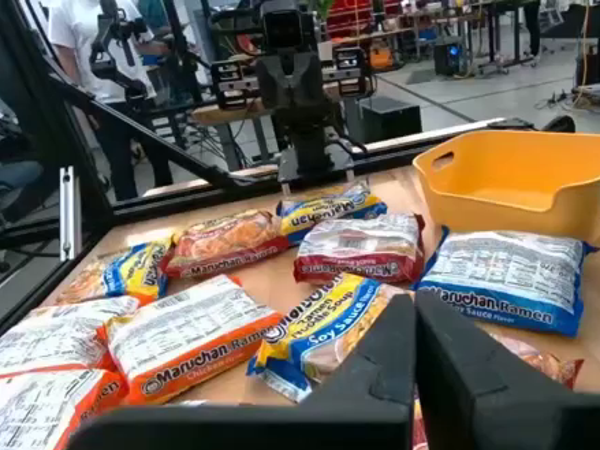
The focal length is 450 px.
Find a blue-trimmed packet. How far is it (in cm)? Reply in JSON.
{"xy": [509, 279], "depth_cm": 34.7}
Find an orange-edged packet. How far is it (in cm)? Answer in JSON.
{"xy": [187, 335], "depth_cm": 34.6}
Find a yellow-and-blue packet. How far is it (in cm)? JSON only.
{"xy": [324, 322], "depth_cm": 34.0}
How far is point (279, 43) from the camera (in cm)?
53.6
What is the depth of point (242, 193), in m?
0.72
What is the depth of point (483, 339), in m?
0.08
